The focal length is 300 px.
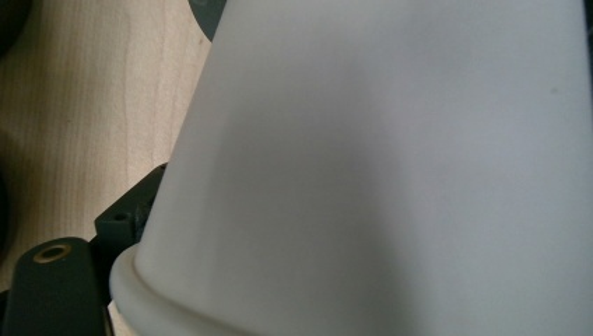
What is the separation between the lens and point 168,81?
5.57 inches

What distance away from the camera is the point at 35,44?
13.2 cm

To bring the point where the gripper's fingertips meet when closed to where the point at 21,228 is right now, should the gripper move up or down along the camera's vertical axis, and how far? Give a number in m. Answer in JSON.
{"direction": "down", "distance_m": 0.019}

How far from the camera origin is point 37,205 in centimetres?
13.2

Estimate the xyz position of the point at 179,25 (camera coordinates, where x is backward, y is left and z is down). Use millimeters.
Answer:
(-143, 55, -67)

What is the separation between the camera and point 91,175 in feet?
0.445

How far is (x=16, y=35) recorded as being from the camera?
0.129 m

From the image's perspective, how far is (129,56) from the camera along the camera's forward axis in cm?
13.9

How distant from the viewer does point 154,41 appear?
0.461ft

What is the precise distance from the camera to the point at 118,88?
0.138 m

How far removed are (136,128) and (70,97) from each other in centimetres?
3.1

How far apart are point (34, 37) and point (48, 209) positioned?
0.248 ft

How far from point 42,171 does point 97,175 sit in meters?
0.022

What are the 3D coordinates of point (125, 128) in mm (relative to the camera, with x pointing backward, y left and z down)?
(-138, 78, -18)

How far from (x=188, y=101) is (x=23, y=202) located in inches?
3.27

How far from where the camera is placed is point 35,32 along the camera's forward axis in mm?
132

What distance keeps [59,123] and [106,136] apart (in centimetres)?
2.0

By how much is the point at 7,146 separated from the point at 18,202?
0.081ft

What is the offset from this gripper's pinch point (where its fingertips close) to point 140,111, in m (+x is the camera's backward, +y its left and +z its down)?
(-0.026, 0.082, -0.034)

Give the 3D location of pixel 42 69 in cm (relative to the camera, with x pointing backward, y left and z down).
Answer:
(-13.3, 11.2, -4.4)

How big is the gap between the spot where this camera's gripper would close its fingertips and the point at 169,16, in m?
0.109
